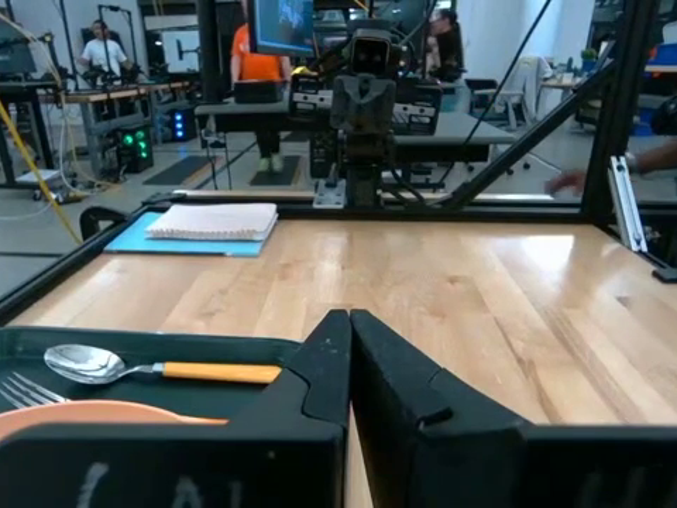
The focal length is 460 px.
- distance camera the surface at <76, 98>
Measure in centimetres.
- 416.0 cm
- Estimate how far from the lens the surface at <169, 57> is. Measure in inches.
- 212.2 in
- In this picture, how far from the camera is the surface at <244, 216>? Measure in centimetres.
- 70.8 cm
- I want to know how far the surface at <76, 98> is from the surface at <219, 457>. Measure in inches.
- 198.6 in
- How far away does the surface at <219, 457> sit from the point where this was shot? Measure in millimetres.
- 34 mm
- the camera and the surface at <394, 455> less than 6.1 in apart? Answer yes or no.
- Yes
